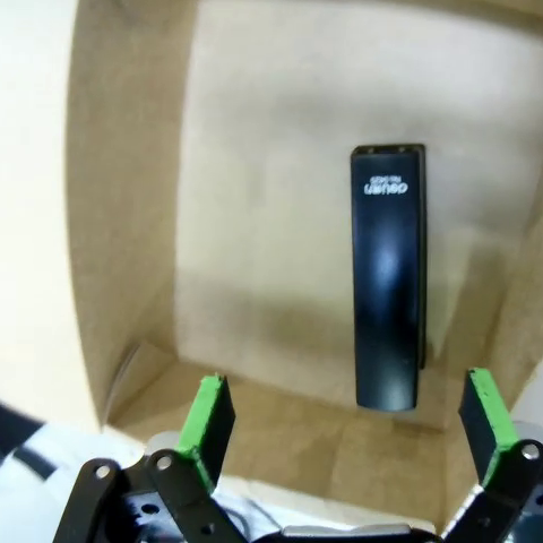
1. the black stapler at [388, 290] broader than 0.73 in
yes
2. How far is the black stapler at [388, 290] from where the picture was taken?
roughly 6.7 in
